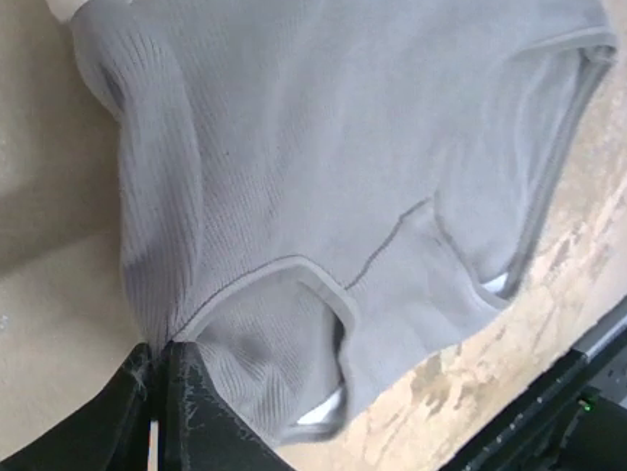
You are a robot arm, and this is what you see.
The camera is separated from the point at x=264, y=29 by 191 mm.
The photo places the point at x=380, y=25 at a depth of 225 mm.
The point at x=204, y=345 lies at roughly 207 mm from the camera.
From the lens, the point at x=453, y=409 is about 381 mm away.
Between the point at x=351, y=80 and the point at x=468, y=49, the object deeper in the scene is the point at x=468, y=49.
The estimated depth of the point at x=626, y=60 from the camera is 378 mm.
